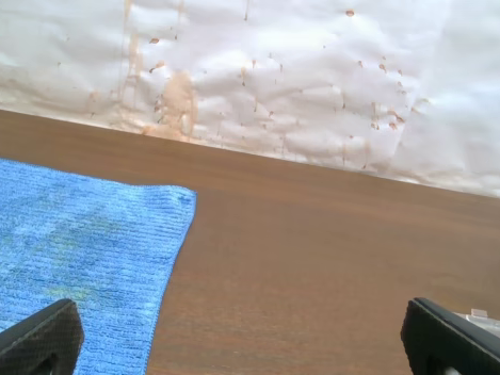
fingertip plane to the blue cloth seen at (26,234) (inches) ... 8
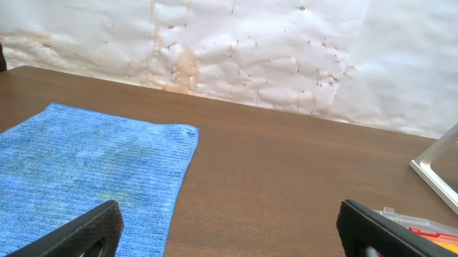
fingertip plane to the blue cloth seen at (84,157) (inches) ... 8
